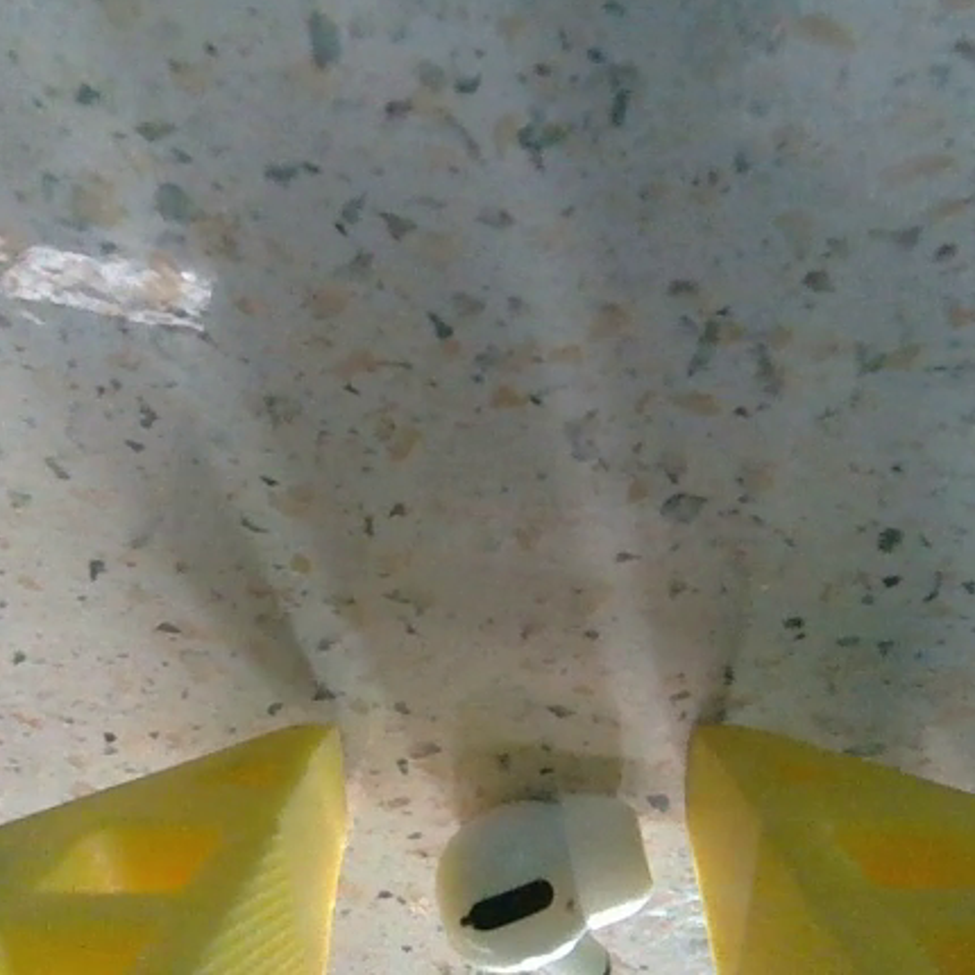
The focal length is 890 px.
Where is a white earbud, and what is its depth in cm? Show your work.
Pixel: (536, 874)
Endpoints: (438, 885), (651, 885)
Size in the image = 651 - 438 = 213 px
Physical size ≈ 2.2 cm
Depth = focal length · physical size / size in the image = 890 · 2.2 / 213 = 9.2 cm
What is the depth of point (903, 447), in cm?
6.9
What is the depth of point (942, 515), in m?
0.072
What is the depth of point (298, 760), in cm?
8.0
